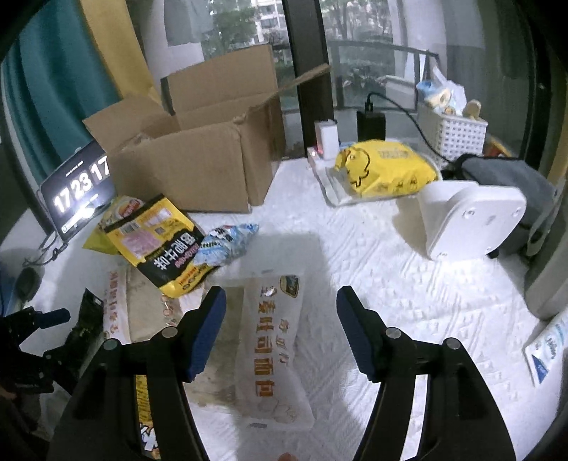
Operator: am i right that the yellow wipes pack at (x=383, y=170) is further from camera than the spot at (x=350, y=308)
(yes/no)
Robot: yes
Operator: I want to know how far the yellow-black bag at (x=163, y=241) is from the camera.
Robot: about 23.3 centimetres
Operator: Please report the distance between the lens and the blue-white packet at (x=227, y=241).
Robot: about 22.4 centimetres
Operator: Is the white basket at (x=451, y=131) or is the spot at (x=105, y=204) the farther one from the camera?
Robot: the spot at (x=105, y=204)
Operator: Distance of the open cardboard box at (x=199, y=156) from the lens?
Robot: about 24.3 centimetres
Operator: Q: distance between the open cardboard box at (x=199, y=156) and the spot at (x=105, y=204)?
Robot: about 34.9 centimetres
